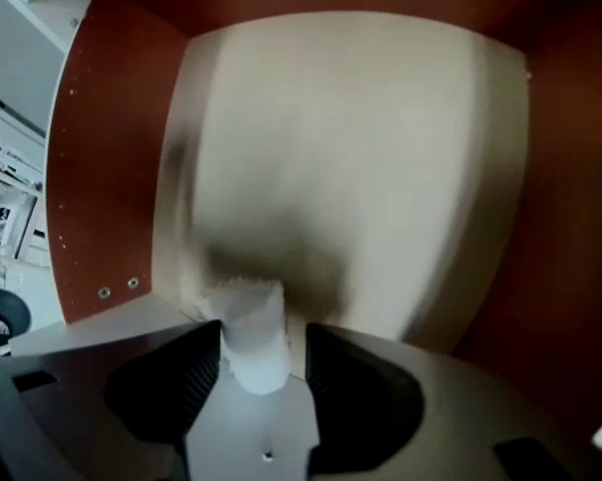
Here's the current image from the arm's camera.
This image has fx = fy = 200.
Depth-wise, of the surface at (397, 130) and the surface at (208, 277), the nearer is the surface at (397, 130).
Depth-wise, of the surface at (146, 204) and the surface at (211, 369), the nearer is the surface at (211, 369).
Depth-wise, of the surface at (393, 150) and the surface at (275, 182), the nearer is the surface at (393, 150).
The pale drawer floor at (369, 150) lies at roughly 96 mm from the camera.
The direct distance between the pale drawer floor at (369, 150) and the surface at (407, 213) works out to 37 mm.
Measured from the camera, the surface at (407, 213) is 97 mm away.
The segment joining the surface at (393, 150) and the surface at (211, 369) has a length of 144 mm.
